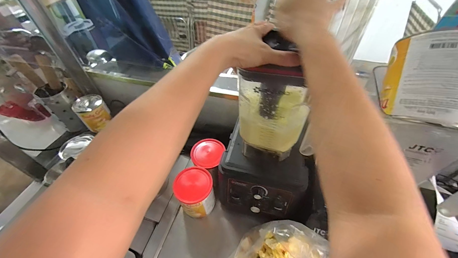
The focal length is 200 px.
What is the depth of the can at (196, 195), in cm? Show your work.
Edges: (195, 166), (195, 217)
Physical span ≈ 14.4 cm
Span in pixels = 217 - 166 = 51 px
Distance = focal length * physical span / span in pixels = 200 * 14.4 / 51 = 56.5 cm
